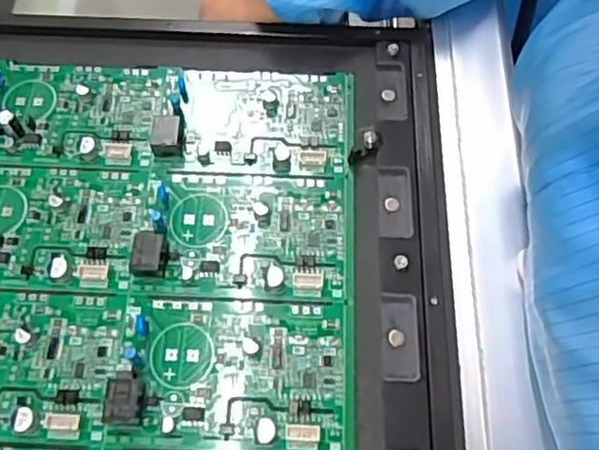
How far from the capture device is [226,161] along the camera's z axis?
1.247 feet

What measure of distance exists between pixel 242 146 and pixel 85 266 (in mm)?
106

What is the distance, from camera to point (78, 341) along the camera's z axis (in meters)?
0.345

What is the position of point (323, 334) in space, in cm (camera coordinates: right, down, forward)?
(1.2, 5.2, 34.7)

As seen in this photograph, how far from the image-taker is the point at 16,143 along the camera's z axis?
38.0cm

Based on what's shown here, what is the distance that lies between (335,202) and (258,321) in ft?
0.249

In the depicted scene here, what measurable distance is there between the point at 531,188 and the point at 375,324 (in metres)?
0.110

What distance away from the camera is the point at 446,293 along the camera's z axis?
0.349 m

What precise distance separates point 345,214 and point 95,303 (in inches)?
5.42

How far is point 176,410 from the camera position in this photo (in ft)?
1.098

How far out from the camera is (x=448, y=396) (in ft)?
1.080

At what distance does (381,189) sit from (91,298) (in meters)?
0.163

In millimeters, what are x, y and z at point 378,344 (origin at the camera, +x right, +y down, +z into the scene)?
(39, 56, 343)

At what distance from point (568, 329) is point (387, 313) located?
0.344 feet

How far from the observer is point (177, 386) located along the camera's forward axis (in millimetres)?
339

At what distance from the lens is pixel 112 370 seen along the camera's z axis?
13.40 inches

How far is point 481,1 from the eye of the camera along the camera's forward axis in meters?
0.399

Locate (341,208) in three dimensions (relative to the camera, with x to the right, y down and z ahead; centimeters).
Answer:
(2.3, -1.0, 37.0)
